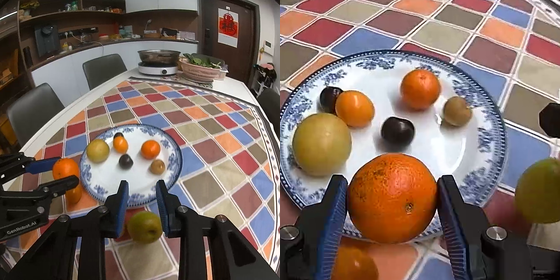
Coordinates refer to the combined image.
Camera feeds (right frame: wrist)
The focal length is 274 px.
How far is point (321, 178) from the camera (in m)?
0.215
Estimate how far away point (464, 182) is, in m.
0.213
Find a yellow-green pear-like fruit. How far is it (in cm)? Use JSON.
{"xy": [322, 144], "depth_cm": 19.9}
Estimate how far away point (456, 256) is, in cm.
8.1
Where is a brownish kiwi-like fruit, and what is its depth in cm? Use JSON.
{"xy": [457, 111], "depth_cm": 24.8}
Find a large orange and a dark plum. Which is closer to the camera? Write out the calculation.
Large orange: at (392, 198), depth ≈ 10.1 cm
Dark plum: at (397, 130), depth ≈ 23.0 cm
Depths: 10.1 < 23.0
Answer: large orange
